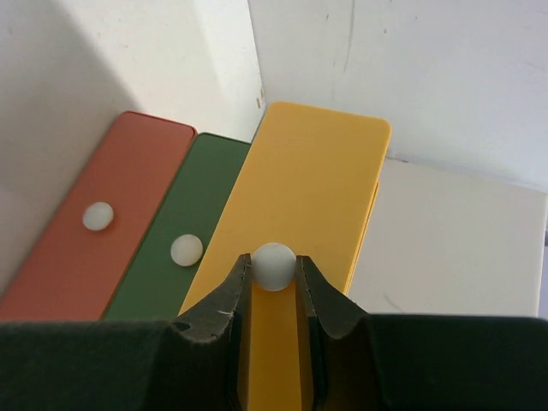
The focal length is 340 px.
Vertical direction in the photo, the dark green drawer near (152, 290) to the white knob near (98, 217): up.
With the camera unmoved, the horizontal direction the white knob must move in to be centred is right.
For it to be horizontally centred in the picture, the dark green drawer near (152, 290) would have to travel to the right.
